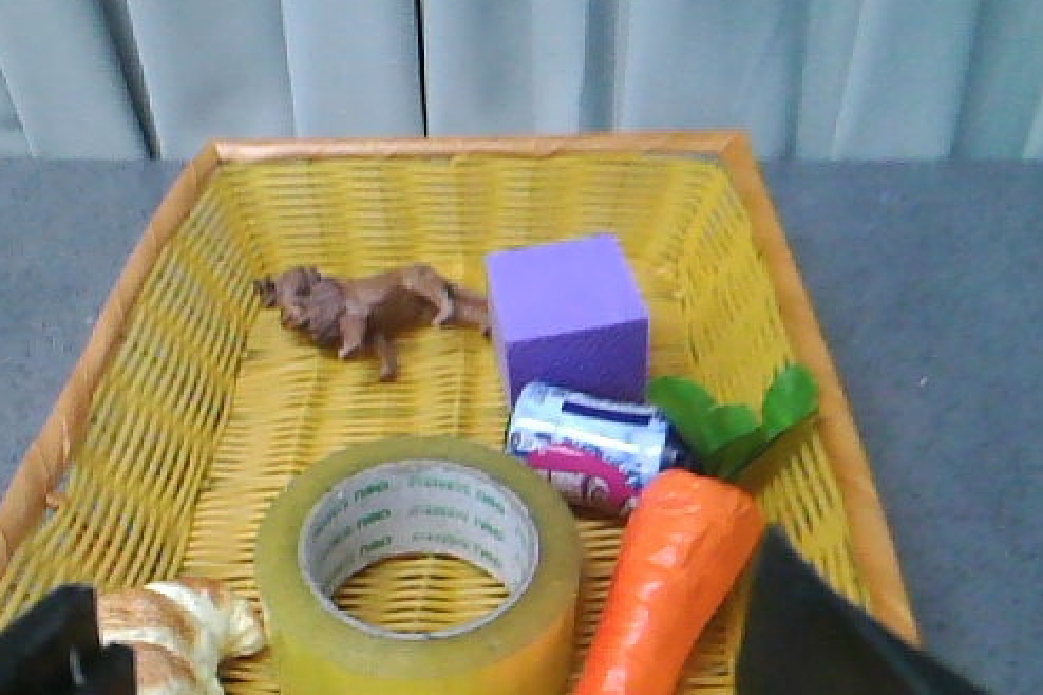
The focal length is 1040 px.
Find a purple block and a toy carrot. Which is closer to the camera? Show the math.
Purple block: at (566, 301), depth ≈ 43.5 cm
Toy carrot: at (693, 529), depth ≈ 34.3 cm
Compare the depths: 34.3 < 43.5
Closer to the camera: toy carrot
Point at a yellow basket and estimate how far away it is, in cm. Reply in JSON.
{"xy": [195, 406], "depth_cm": 46.8}
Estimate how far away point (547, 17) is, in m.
0.631
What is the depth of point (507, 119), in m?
0.677
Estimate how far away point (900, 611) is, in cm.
30.5
